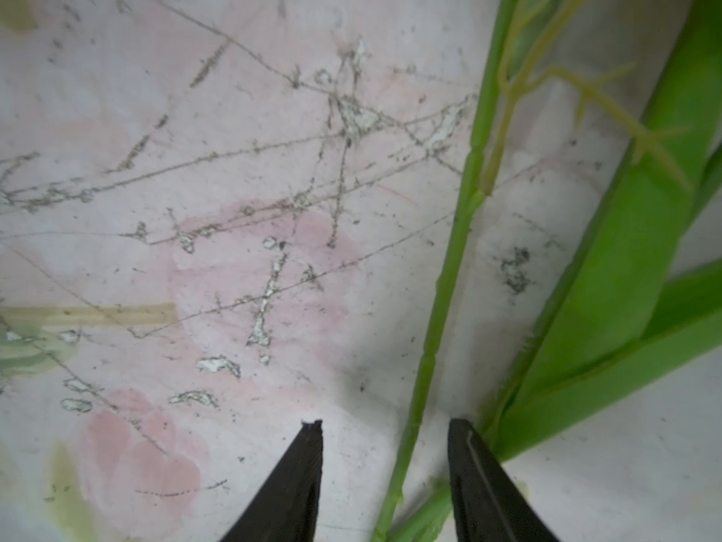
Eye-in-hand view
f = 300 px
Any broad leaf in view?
yes
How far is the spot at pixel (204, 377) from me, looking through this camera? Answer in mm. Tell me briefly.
Somewhere near 123 millimetres.
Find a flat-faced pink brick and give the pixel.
I don't see any flat-faced pink brick in this image.
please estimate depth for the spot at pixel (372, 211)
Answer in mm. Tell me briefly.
It's roughly 95 millimetres from the lens.
